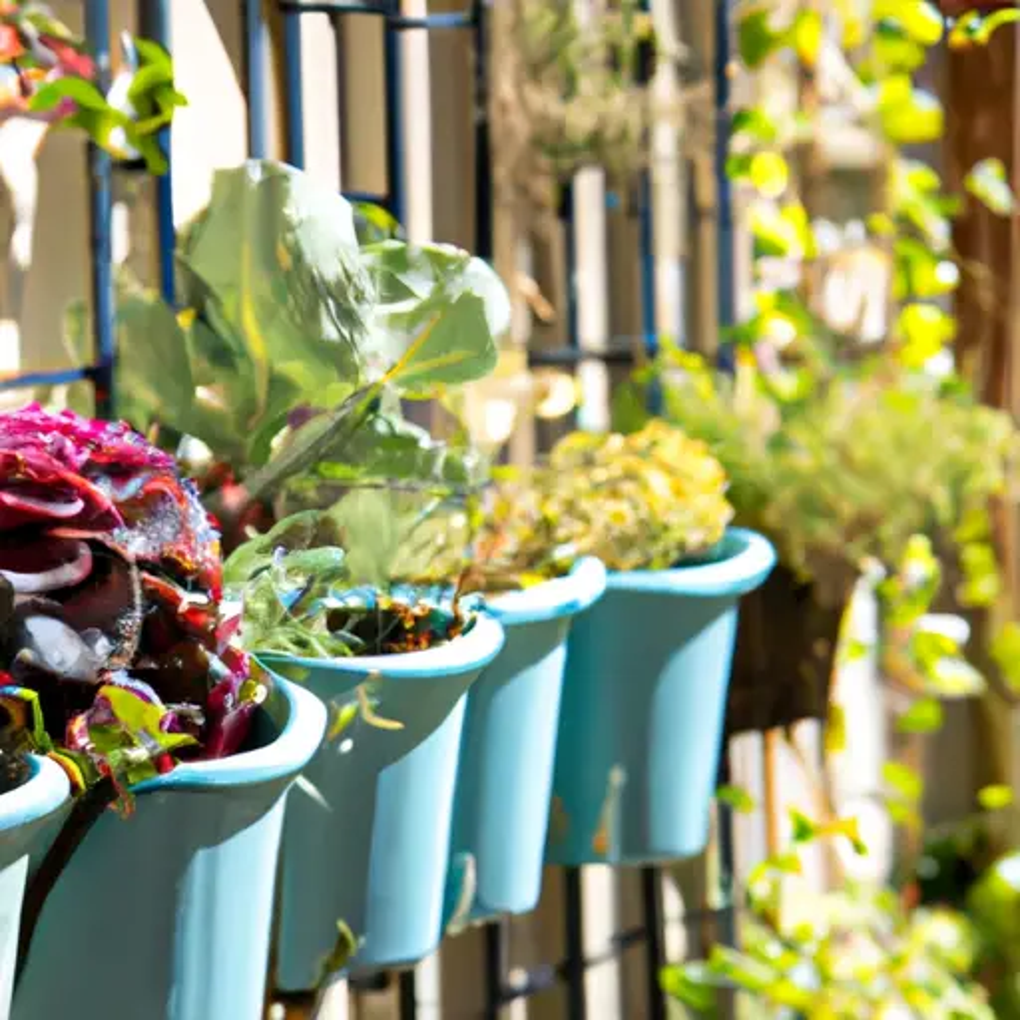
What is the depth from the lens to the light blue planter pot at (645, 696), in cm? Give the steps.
Opposite edges: (727, 529), (645, 864)
Real span across the view ~ 14.7 cm
Apparent span = sqrt((727 - 645)**2 + (864 - 529)**2) = 345 px
Focal length ~ 4780 px
Distance = focal length * real span / apparent span = 4780 * 14.7 / 345 = 203.7 cm
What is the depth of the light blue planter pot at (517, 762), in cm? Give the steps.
Opposite edges: (549, 580), (476, 922)
Real span across the view ~ 14.2 cm
Apparent span = sqrt((549 - 476)**2 + (922 - 580)**2) = 350 px
Distance = focal length * real span / apparent span = 4780 * 14.2 / 350 = 193.9 cm
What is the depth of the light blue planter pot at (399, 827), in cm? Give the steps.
Opposite edges: (491, 618), (278, 988)
Real span across the view ~ 16.7 cm
Apparent span = sqrt((491 - 278)**2 + (988 - 618)**2) = 427 px
Distance = focal length * real span / apparent span = 4780 * 16.7 / 427 = 186.9 cm
